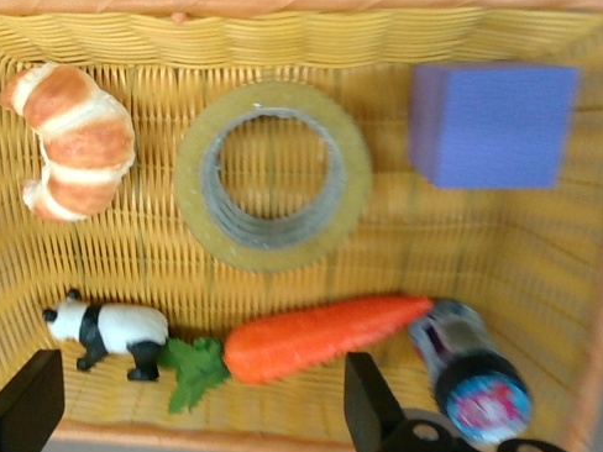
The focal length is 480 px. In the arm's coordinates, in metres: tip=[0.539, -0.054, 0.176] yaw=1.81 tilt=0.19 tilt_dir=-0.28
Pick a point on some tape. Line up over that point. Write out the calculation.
Tape: pixel (247, 242)
Spot straight below the gripper: (235, 251)
Gap right in the picture ~ 0.007 m
Gap up in the picture ~ 0.004 m
Picture right, in the arm's axes = (cos(yaw), sin(yaw)) = (cos(1.81), sin(1.81)) = (-0.237, 0.972)
Picture up, in the arm's axes = (-sin(yaw), cos(yaw)) = (-0.972, -0.237)
Move = gap right * picture right + gap up * picture up = 0.007 * (-0.237, 0.972) + 0.004 * (-0.972, -0.237) = (-0.006, 0.006) m
New position = tip + move = (0.539, -0.054) + (-0.006, 0.006) = (0.533, -0.048) m
Length of the move = sqrt((-0.006)**2 + 0.006**2) = 0.008 m
Lined up before moving (within 0.02 m)? 0.008 < 0.02, so yes
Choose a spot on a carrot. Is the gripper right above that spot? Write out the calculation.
Carrot: pixel (272, 347)
Spot straight below the gripper: (235, 251)
Gap right in the picture ~ 0.022 m
Gap up in the picture ~ -0.076 m
Picture right, in the arm's axes = (cos(yaw), sin(yaw)) = (cos(1.81), sin(1.81)) = (-0.237, 0.972)
Picture up, in the arm's axes = (-sin(yaw), cos(yaw)) = (-0.972, -0.237)
Move = gap right * picture right + gap up * picture up = 0.022 * (-0.237, 0.972) + (-0.076) * (-0.972, -0.237) = (0.069, 0.039) m
New position = tip + move = (0.539, -0.054) + (0.069, 0.039) = (0.608, -0.015) m
Length of the move = sqrt(0.069**2 + 0.039**2) = 0.079 m
Lined up (within 0.02 m)? 0.079 >= 0.02, so no
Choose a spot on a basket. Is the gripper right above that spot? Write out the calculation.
Basket: pixel (535, 256)
Spot straight below the gripper: (235, 251)
Gap right in the picture ~ 0.186 m
Gap up in the picture ~ -0.011 m
Picture right, in the arm's axes = (cos(yaw), sin(yaw)) = (cos(1.81), sin(1.81)) = (-0.237, 0.972)
Picture up, in the arm's axes = (-sin(yaw), cos(yaw)) = (-0.972, -0.237)
Move = gap right * picture right + gap up * picture up = 0.186 * (-0.237, 0.972) + (-0.011) * (-0.972, -0.237) = (-0.033, 0.183) m
New position = tip + move = (0.539, -0.054) + (-0.033, 0.183) = (0.506, 0.129) m
Length of the move = sqrt((-0.033)**2 + 0.183**2) = 0.186 m
Lined up (within 0.02 m)? 0.186 >= 0.02, so no
